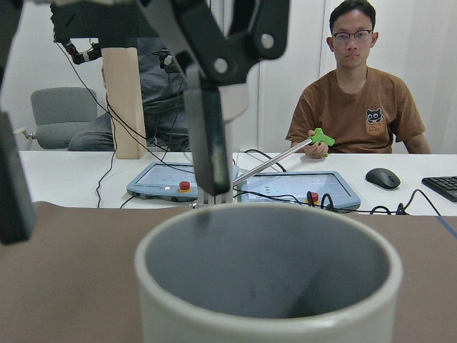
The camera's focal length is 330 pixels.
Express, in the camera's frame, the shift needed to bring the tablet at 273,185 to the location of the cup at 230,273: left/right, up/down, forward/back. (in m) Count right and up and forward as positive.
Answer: [-0.124, -0.004, -0.778]
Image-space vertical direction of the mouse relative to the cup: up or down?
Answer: up
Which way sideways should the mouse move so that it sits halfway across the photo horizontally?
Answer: left
